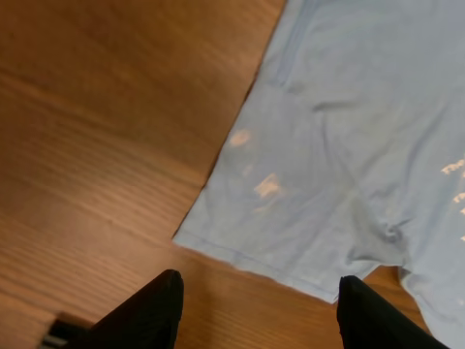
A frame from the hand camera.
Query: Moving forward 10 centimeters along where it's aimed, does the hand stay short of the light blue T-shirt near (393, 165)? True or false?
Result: true
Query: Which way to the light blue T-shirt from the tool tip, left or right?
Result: right
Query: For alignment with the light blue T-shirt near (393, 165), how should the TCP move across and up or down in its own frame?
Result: 12.7 centimeters right, 5.3 centimeters down
